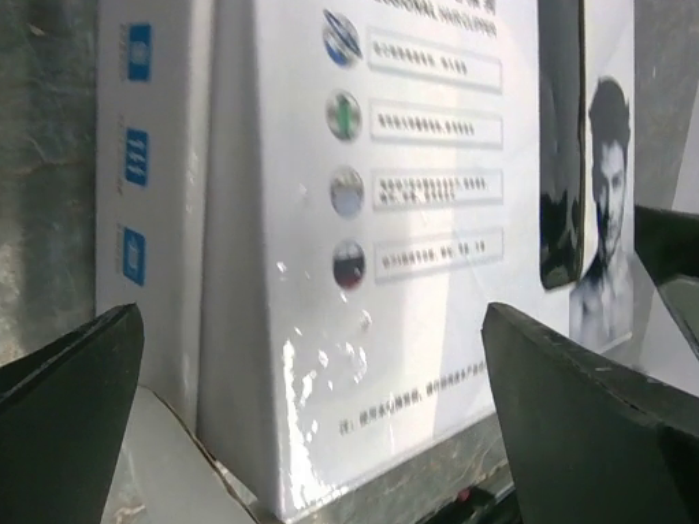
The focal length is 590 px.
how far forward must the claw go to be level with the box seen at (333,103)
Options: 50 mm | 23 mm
50 mm
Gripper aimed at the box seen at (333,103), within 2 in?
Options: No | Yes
Yes
